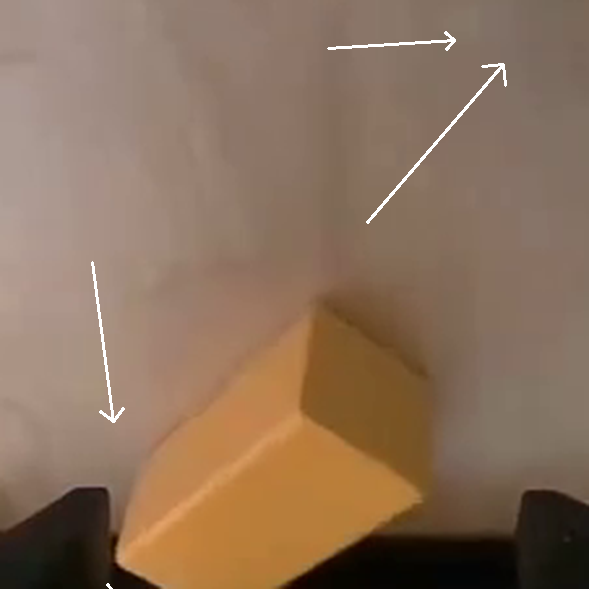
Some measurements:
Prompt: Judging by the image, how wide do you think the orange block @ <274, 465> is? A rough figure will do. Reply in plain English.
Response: My estimate is 38 mm.

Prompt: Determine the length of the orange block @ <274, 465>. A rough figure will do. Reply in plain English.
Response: It's about 68 mm long.

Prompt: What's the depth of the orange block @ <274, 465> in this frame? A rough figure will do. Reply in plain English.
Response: 145 mm.

